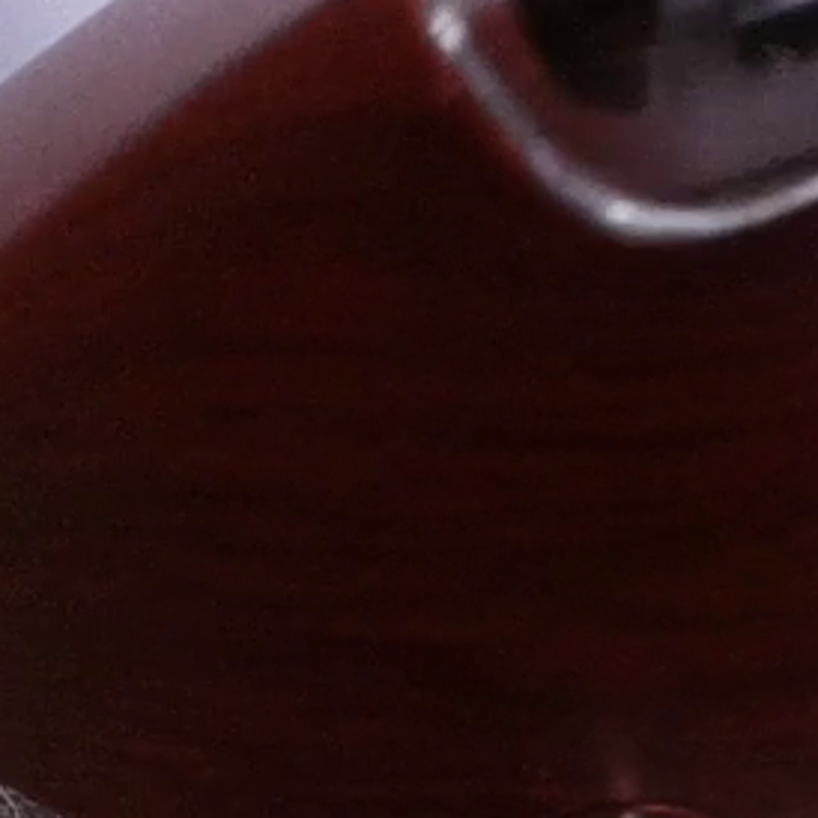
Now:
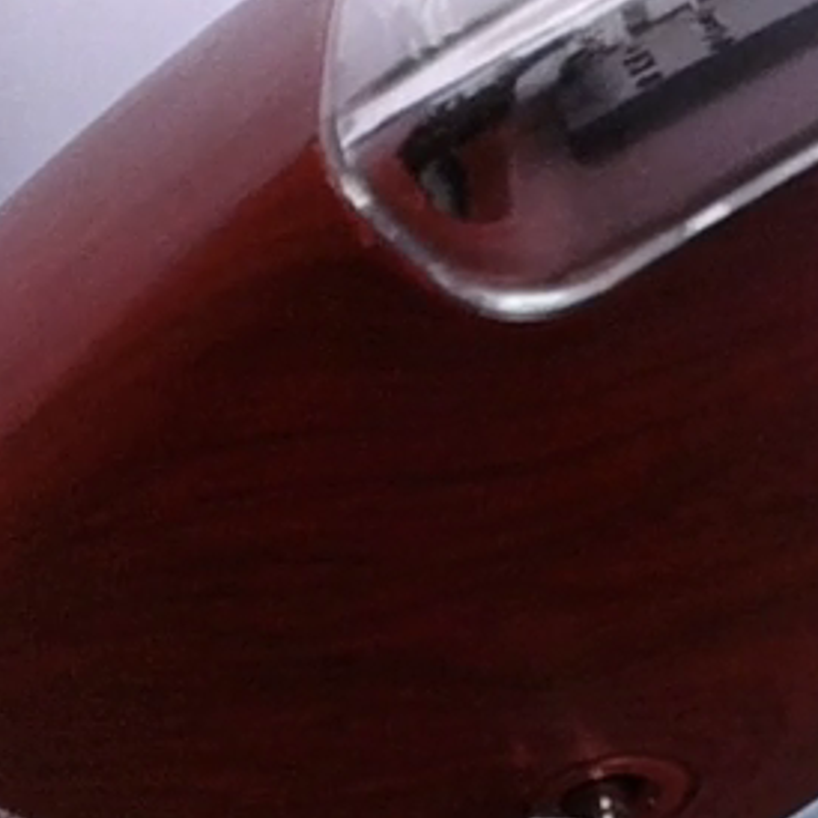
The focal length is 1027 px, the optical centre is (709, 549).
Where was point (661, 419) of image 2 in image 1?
moved
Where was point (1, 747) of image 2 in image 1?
on the gripper
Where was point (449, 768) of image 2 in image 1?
on the gripper
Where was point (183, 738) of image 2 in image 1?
on the gripper
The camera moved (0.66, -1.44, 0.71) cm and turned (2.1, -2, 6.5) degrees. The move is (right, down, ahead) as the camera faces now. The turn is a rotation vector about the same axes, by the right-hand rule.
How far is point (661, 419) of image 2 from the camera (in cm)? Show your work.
In image 1: it moved, so can't triangulate
Estimated depth ≈ 6.8 cm
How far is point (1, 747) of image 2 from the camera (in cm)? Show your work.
In image 1: it moves with the camera, so can't triangulate
Estimated depth ≈ 7.0 cm
